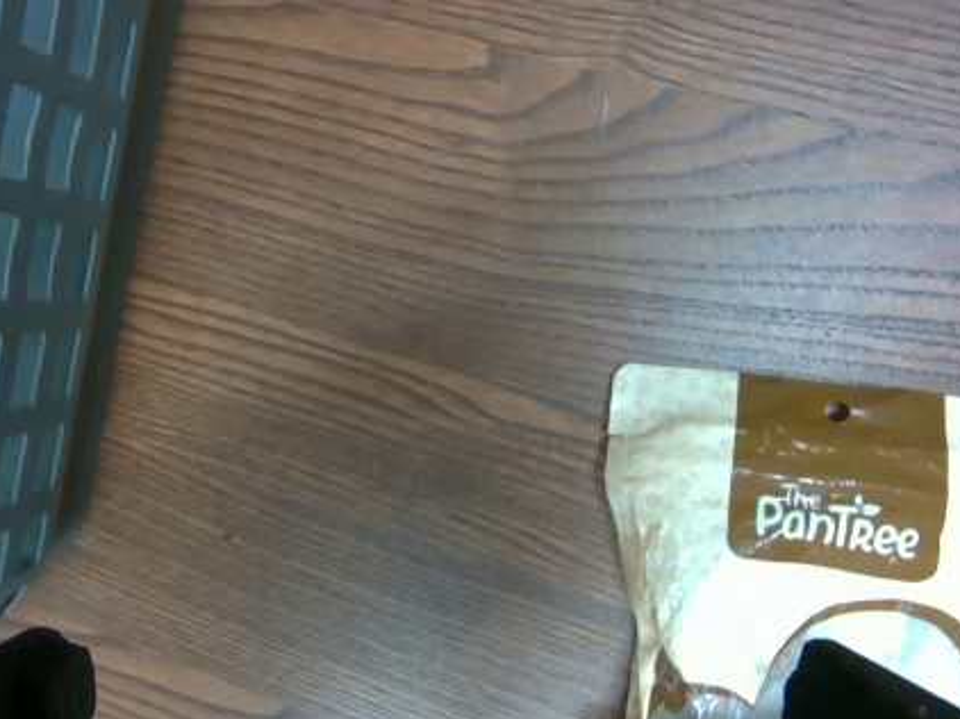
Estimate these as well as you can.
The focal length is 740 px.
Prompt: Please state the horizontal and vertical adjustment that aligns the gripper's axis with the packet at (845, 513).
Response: right 5.5 in / down 2.6 in

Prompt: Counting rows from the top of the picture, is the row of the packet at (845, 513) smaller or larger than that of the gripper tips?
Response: smaller

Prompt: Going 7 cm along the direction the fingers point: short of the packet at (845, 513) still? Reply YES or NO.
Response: YES

